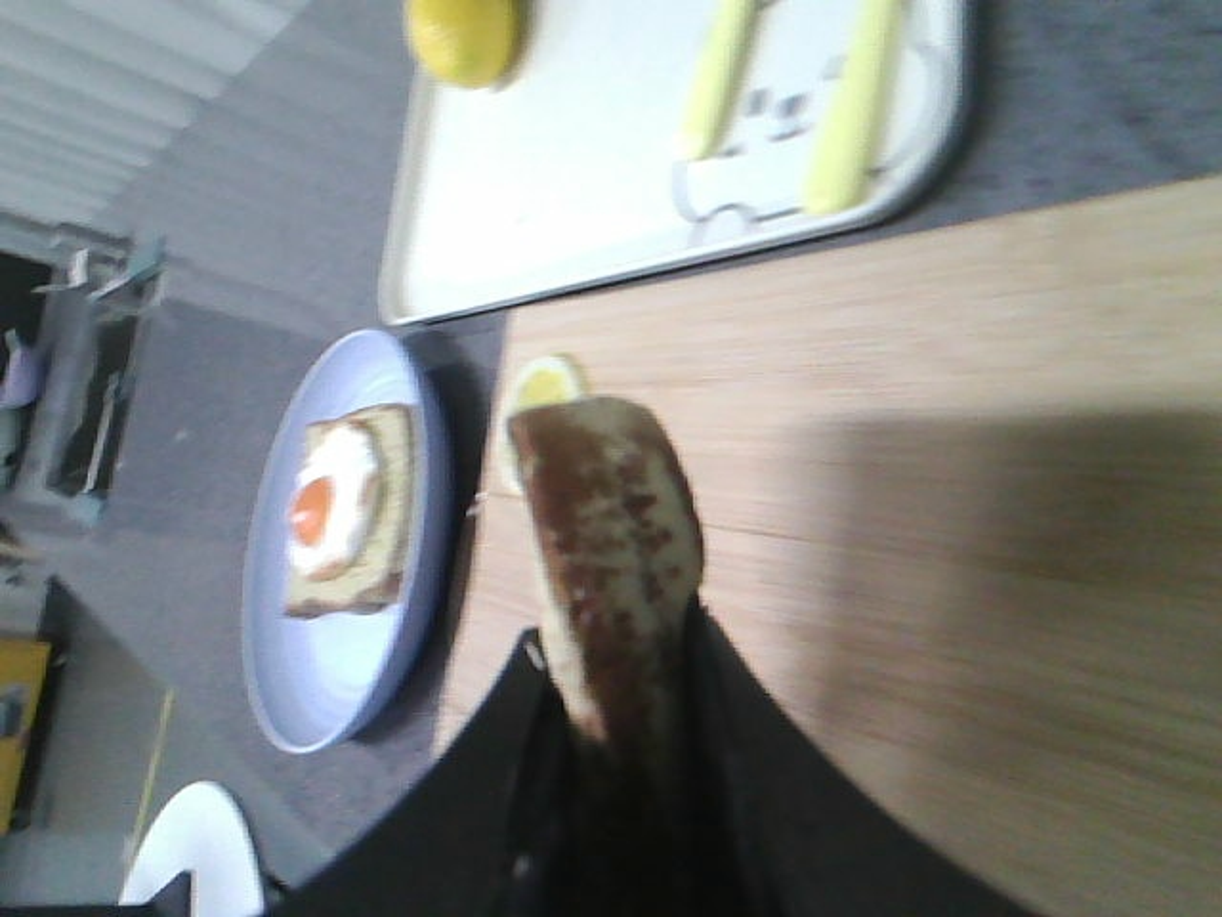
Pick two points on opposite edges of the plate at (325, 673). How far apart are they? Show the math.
Real size ~ 21.2 cm
Edges: (323, 746), (372, 330)
Size in the image = sqrt((372 - 323)**2 + (746 - 330)**2) = 419 px
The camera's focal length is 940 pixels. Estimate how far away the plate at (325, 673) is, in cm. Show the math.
Distance = focal length * real size / size in the image = 940 * 21.2 / 419 = 47.6 cm
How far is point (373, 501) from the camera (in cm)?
45.5
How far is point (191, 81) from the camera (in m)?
1.05
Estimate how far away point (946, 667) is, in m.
0.22
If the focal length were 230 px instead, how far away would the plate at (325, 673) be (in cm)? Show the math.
Distance = focal length * real size / size in the image = 230 * 21.2 / 419 = 11.6 cm
